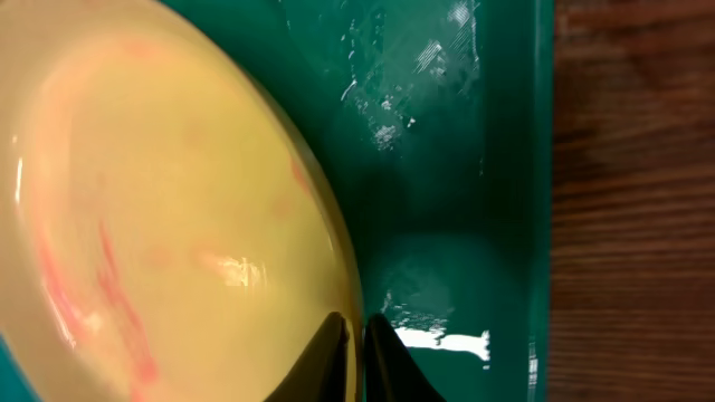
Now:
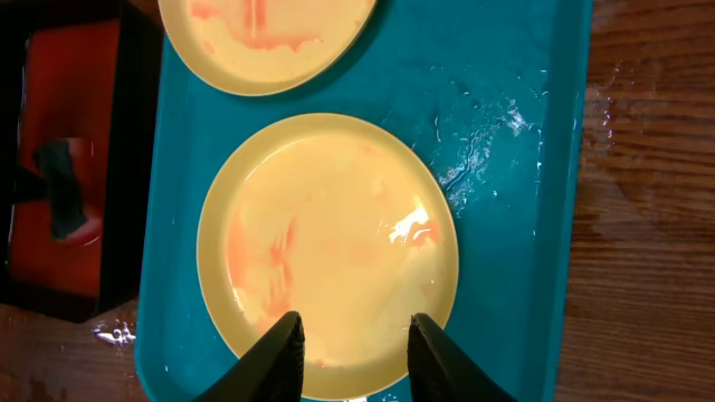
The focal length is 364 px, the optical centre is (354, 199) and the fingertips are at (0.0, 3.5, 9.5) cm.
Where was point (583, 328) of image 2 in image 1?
[582, 326]
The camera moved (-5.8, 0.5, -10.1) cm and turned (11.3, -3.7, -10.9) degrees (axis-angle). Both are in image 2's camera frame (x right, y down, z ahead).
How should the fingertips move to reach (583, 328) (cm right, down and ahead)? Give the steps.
In image 1: (582, 326)
Lens distortion: small
With the camera's turn undone = (582, 326) rotated by (-11.3, 3.7, 10.9) degrees = (604, 474)
Parallax in y = 474 - 328 = 146 px
Pixels from centre = 474 - 199 = 275 px
Depth = (focal length * move down - pixels from centre * move ahead) / parallax = (364 * 0.5 - 275 * (-10.1)) / 146 = (182 - (-2777.5)) / 146 = 2959.5 / 146 = 20.3 cm
Right of the camera: about 13.0 cm
Down from the camera: about 7.3 cm
From the fingertips = (right, down, depth) - fingertips = (13.0, 7.3, 20.3) - (0.0, 3.5, 9.5) = (13.0, 3.8, 10.8) cm
Between the fingers? no
